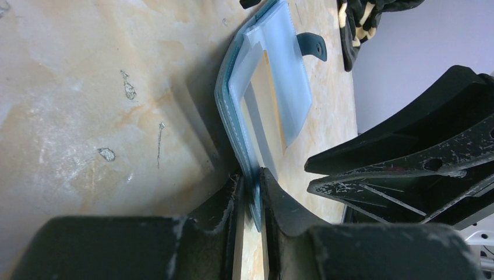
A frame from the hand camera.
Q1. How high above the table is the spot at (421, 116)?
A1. 10.0 centimetres.

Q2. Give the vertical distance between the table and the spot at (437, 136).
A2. 11.0 centimetres.

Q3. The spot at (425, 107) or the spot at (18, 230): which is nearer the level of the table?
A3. The spot at (18, 230).

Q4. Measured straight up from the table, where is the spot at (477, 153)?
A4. 12.1 centimetres.

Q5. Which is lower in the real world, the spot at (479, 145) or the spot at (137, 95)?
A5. The spot at (137, 95).

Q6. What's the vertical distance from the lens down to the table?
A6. 8.3 centimetres.

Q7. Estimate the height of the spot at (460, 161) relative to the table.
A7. 11.5 centimetres.

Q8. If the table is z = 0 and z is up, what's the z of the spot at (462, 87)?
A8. 12.0 centimetres.

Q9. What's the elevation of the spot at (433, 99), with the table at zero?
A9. 10.7 centimetres.

